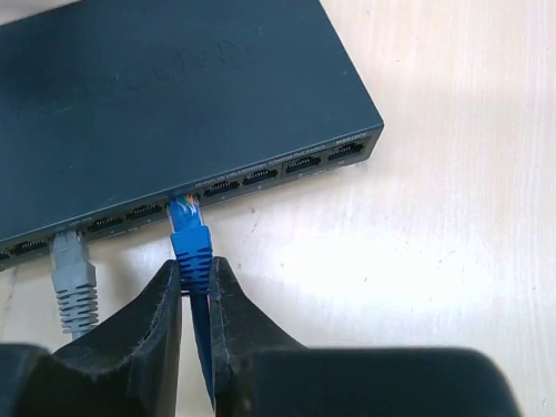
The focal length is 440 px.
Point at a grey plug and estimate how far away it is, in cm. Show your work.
Location: (73, 277)
Endpoints: (53, 287), (95, 282)
Size in pixels = √((95 − 53)² + (287 − 282)²) = 42 px
Physical size ≈ 1.5 cm
Depth = focal length × physical size ÷ size in pixels = 440 × 1.5 ÷ 42 = 15.7 cm
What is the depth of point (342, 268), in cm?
18.1
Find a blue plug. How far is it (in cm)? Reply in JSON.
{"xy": [190, 237], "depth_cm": 15.1}
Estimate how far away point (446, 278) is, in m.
0.178
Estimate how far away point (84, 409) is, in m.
0.047
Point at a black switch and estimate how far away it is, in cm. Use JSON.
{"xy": [145, 89], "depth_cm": 16.3}
